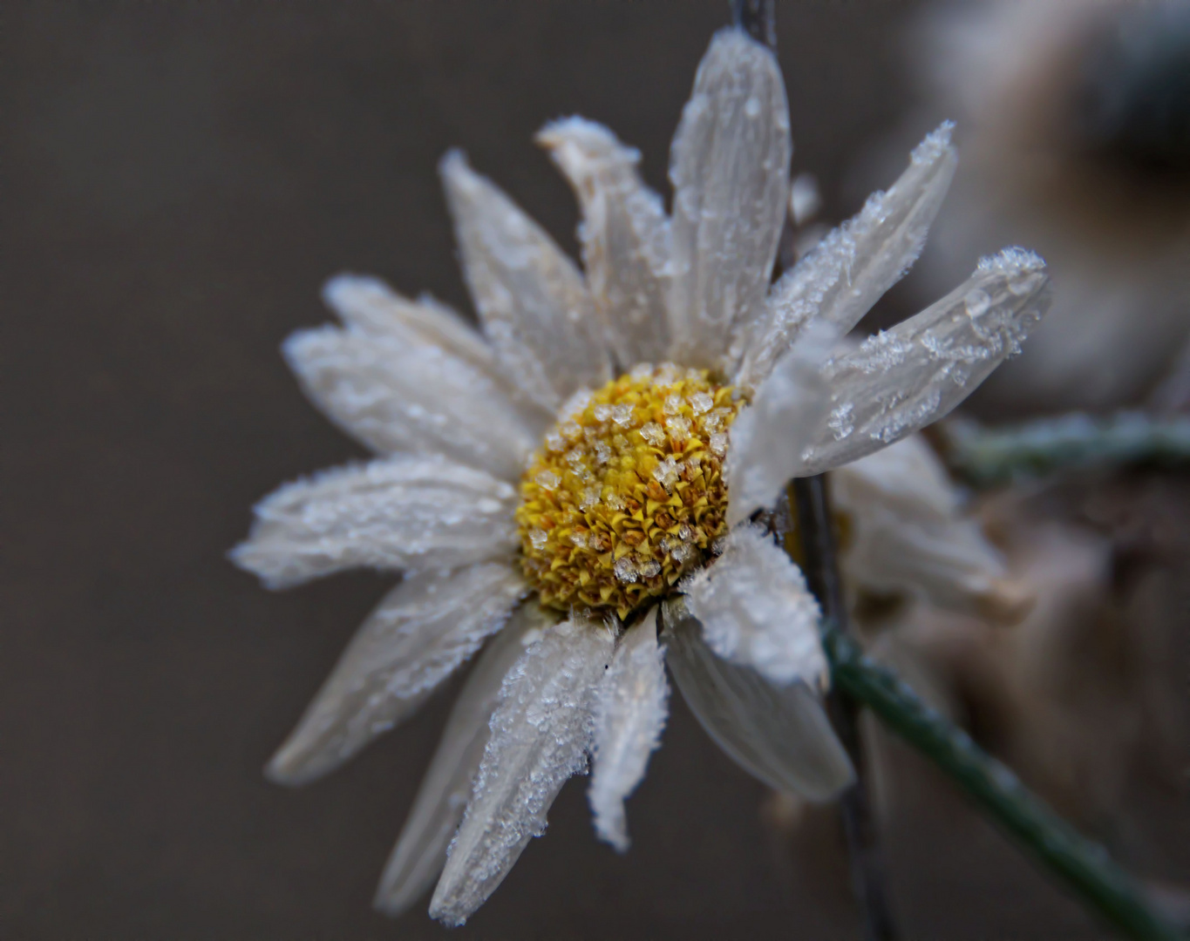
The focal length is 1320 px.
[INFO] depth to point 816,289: 5 cm.
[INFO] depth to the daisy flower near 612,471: 6 cm.
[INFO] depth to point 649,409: 6 cm.
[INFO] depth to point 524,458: 6 cm.
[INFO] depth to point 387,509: 6 cm.
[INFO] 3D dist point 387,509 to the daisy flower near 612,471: 1 cm.
